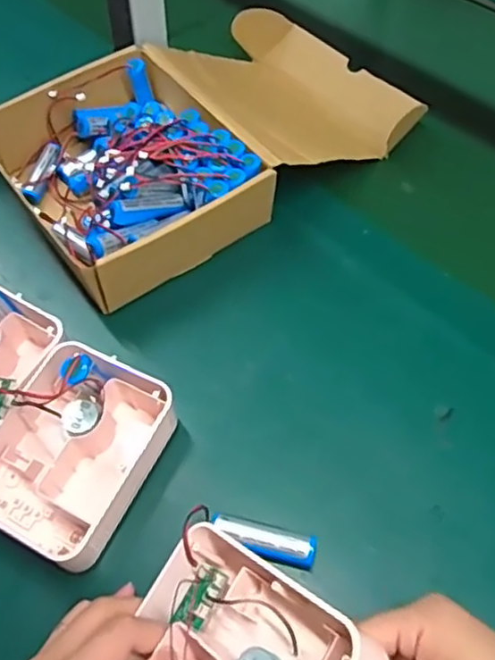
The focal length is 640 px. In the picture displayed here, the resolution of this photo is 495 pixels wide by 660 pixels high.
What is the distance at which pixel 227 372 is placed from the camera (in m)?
0.498

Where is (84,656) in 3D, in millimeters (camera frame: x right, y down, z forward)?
(-83, 166, 341)

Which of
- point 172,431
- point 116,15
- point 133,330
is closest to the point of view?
point 172,431

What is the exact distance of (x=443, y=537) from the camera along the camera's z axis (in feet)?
1.416

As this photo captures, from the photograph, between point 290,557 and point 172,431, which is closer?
point 290,557

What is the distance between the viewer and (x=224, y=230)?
1.760ft

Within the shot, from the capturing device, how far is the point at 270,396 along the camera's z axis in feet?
1.608

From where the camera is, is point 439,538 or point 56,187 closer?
point 439,538

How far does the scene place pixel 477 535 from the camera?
430 millimetres

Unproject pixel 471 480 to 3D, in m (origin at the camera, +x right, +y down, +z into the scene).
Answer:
(0.152, 0.101, 0.451)

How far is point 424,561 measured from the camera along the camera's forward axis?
1.390 ft

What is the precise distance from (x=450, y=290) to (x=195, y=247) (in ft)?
0.695

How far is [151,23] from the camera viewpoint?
603 millimetres

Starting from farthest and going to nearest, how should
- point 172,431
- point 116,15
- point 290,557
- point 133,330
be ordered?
1. point 116,15
2. point 133,330
3. point 172,431
4. point 290,557

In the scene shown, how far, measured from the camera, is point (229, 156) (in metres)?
0.524

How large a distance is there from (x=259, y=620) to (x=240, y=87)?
0.468 metres

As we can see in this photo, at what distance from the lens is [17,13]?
0.931 m

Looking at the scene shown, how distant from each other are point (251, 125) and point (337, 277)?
161mm

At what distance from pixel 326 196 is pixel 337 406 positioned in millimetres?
201

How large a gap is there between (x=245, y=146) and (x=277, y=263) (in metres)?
0.102

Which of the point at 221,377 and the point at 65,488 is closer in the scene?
the point at 65,488

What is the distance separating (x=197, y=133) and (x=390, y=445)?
29.7cm

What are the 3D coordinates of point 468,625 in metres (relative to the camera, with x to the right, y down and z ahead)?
(0.112, 0.149, 0.344)
